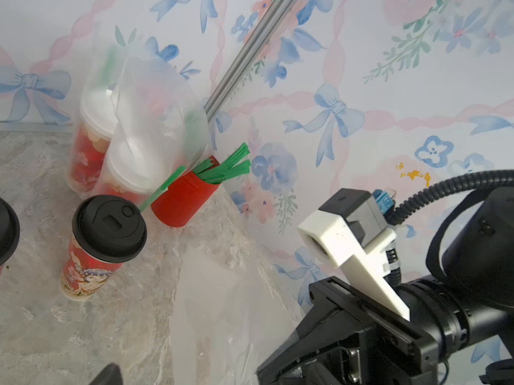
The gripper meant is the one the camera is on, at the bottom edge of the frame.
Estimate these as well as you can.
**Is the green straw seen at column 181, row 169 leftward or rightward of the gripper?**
left

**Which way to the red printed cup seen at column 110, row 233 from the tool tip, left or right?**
left

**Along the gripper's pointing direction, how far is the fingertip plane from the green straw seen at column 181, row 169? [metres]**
0.296 meters

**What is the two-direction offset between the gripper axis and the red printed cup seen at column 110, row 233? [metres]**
0.125 meters to the left / 0.060 meters down

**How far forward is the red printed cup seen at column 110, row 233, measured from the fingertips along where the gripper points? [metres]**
0.207 meters

